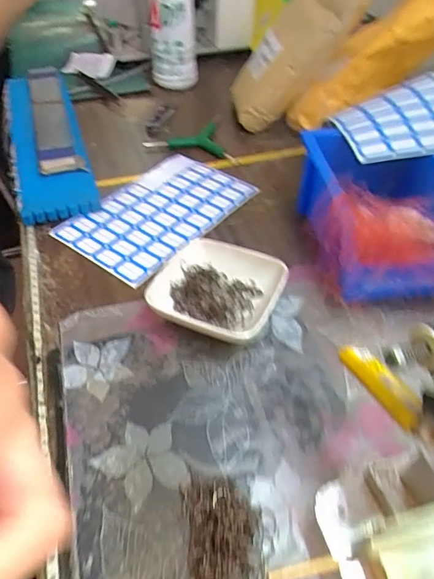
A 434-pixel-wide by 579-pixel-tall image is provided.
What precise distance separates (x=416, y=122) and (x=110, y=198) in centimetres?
32.2

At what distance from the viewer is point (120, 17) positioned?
0.837 m

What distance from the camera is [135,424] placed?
29.9 cm

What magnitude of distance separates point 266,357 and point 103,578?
0.176 m

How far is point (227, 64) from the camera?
0.796 m

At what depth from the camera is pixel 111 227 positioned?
45.5cm

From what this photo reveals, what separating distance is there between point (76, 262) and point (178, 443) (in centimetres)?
21.0

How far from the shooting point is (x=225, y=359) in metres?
0.339

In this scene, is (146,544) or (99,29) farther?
(99,29)

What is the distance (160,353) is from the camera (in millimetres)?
340

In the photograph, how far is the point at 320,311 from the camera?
1.224 feet

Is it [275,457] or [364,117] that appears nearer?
[275,457]

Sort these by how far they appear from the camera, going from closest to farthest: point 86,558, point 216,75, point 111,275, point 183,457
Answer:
point 86,558 → point 183,457 → point 111,275 → point 216,75

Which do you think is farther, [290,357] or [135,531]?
[290,357]

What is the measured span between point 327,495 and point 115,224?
1.068 ft

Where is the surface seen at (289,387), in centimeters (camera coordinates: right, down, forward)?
(5.3, 7.1, 32.1)

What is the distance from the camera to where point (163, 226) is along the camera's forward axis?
45.7 centimetres

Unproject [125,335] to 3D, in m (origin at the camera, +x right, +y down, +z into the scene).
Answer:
(-0.073, 0.037, 0.353)

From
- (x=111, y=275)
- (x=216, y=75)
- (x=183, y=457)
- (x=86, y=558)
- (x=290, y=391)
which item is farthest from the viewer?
(x=216, y=75)

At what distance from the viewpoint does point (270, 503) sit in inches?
10.41

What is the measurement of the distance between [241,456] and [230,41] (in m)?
1.013

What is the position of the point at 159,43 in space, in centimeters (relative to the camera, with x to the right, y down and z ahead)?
(-8.6, -36.6, 65.6)

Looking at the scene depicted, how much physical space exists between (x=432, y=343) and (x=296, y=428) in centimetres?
13.9
